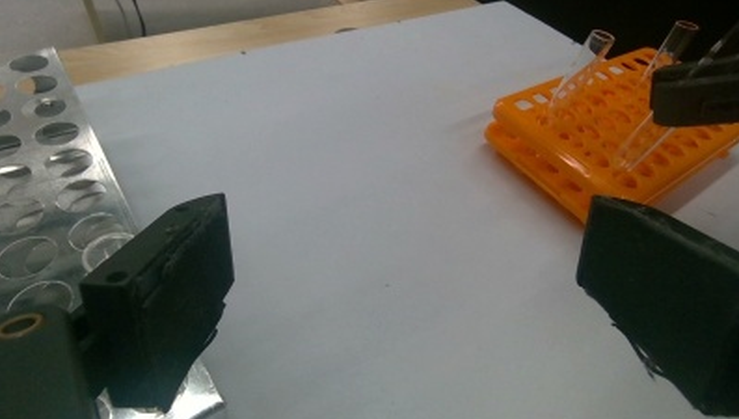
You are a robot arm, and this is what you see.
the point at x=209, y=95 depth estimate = 346 millimeters
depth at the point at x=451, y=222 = 291 millimeters
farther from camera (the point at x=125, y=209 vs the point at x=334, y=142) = The point at x=334, y=142
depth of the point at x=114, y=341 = 63 millimeters
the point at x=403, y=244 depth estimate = 272 millimeters
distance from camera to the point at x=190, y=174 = 286 millimeters
